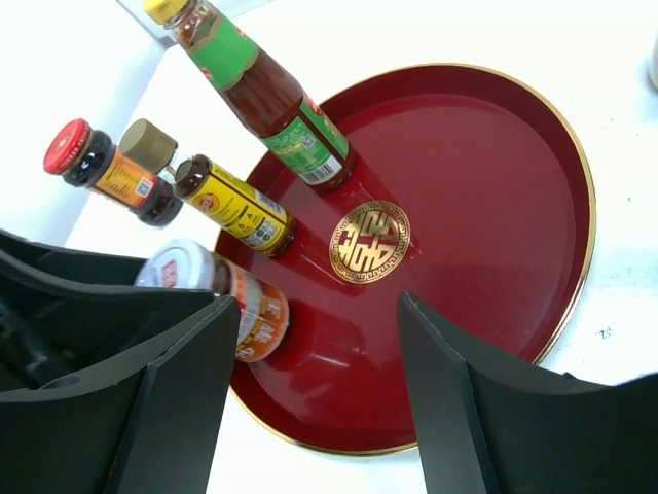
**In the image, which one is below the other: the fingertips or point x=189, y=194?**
In the image, the fingertips are below point x=189, y=194.

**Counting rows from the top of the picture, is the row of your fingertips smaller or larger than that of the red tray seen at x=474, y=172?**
The row number is larger for the fingertips.

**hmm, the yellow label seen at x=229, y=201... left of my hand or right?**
My answer: left.

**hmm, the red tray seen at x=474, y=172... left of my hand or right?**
My answer: right.

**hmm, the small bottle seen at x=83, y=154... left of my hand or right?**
My answer: left.

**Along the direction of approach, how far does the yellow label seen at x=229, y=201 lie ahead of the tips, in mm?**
About 143 mm along the axis.

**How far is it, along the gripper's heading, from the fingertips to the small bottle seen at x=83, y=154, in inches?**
10.0 in.

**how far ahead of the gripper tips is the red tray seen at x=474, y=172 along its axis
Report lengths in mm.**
147 mm or so.

